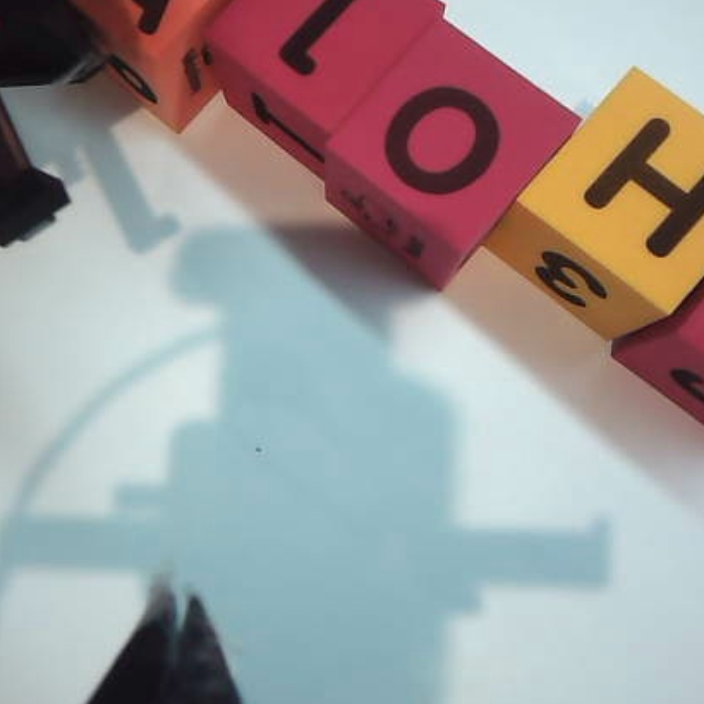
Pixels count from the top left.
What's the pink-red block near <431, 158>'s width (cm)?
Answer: ~5.0 centimeters
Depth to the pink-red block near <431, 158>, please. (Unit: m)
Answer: ~0.219 meters
